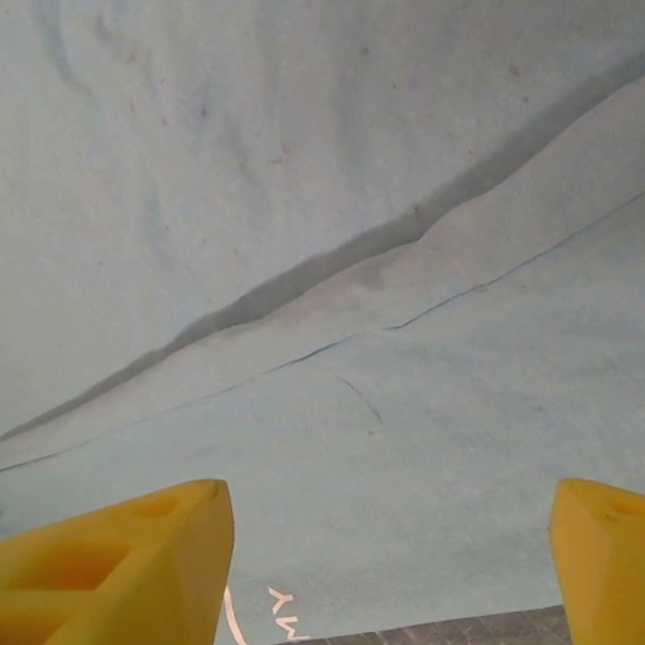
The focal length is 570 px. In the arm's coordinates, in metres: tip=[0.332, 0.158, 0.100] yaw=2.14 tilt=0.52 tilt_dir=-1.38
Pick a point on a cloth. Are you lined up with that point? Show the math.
Cloth: at (626, 317)
Where the gripper would land: (523, 347)
Offset right in the image ~ 0.026 m
Offset up in the image ~ 0.013 m
Image right, in the arm's axes = (cos(yaw), sin(yaw)) = (cos(2.14), sin(2.14)) = (-0.539, 0.842)
Image up, in the arm's axes = (-sin(yaw), cos(yaw)) = (-0.842, -0.539)
Move = offset right * image right + offset up * image up = 0.026 * (-0.539, 0.842) + 0.013 * (-0.842, -0.539) = (-0.025, 0.015) m
New position = tip + move = (0.332, 0.158) + (-0.025, 0.015) = (0.307, 0.173) m
Distance to move = sqrt((-0.025)**2 + 0.015**2) = 0.029 m
Lined up (within 0.02 m)? 0.029 >= 0.02, so no
